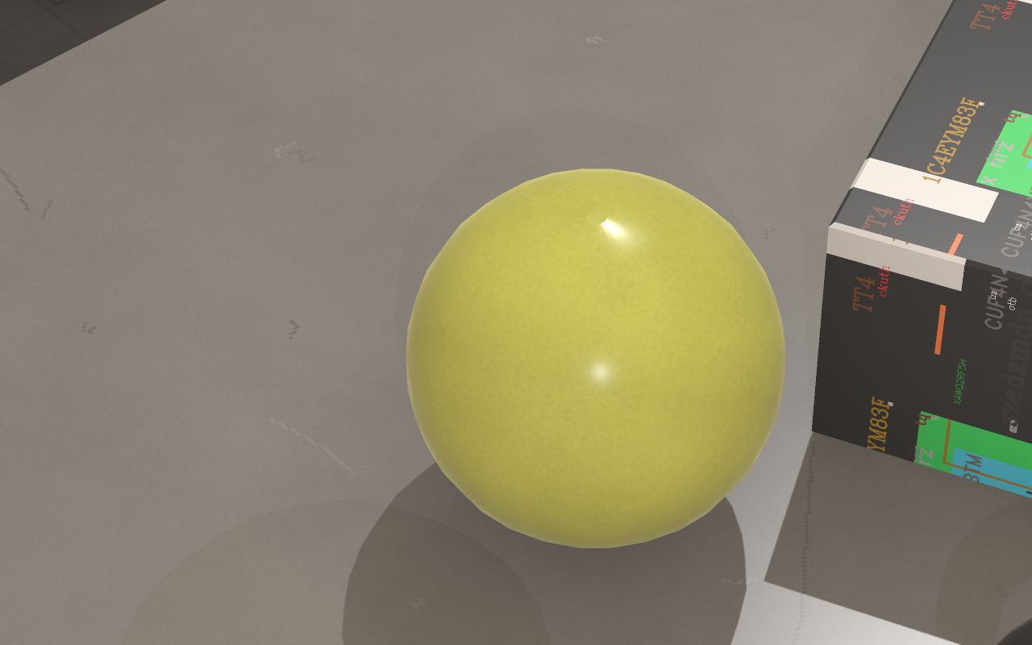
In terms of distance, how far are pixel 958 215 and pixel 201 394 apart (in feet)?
0.486

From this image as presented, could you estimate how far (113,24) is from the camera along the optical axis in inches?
73.32

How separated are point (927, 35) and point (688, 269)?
0.165 metres

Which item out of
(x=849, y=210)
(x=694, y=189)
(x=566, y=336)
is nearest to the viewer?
(x=566, y=336)

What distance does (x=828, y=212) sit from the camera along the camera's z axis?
581mm

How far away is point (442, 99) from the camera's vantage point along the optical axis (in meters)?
0.608

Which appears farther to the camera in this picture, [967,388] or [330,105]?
[330,105]

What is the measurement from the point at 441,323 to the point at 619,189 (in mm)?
38

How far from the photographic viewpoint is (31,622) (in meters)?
0.506

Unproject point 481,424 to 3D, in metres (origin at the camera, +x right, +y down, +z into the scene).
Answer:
(-0.006, 0.017, 0.480)

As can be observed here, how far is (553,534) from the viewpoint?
49.2cm

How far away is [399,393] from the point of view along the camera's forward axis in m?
0.546

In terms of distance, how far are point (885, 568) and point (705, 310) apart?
6.7 cm

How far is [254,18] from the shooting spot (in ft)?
2.064

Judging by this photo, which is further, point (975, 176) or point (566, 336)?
point (975, 176)

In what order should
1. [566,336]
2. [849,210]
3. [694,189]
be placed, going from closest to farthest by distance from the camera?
[566,336] → [849,210] → [694,189]

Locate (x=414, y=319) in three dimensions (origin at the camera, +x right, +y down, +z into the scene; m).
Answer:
(-0.018, 0.000, 0.497)

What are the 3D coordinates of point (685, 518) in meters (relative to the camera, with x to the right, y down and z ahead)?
(0.029, 0.034, 0.493)

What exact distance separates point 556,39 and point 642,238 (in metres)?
0.152

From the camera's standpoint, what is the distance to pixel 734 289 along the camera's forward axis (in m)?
0.483

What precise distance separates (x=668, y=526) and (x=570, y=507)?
0.068 ft

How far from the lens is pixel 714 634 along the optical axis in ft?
1.646
